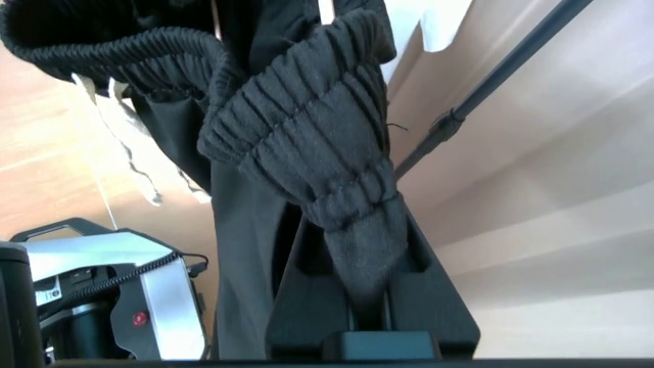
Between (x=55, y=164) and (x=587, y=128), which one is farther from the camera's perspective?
(x=55, y=164)

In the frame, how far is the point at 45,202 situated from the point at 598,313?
1.501 metres

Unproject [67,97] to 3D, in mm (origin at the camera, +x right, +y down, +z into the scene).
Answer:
(-925, -312, 1173)

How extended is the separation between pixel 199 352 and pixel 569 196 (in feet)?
2.801

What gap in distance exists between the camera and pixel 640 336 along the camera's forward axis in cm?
58.6

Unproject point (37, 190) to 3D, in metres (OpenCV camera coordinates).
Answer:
(-0.919, 0.022, 1.041)

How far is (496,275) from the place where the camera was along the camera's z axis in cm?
83.7

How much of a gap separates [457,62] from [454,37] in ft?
0.168

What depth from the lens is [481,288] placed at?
2.963 ft

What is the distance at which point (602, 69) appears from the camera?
1.499ft

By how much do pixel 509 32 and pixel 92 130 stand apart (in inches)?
50.89

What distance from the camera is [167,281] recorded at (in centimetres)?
82.5

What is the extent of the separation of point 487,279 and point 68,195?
1299mm

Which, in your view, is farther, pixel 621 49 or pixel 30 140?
pixel 30 140

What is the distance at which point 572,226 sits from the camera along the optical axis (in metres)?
0.604

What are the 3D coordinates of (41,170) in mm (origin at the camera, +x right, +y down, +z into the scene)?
(-926, -45, 1064)

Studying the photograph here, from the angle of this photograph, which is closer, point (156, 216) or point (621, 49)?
point (621, 49)

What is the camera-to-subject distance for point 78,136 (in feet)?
3.715

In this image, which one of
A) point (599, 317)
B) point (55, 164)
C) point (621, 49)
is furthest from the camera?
point (55, 164)

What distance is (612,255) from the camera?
22.65 inches

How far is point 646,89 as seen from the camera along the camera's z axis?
16.85 inches

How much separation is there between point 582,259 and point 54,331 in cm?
113.9

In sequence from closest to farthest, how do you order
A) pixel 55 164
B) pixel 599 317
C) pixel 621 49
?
pixel 621 49 → pixel 599 317 → pixel 55 164
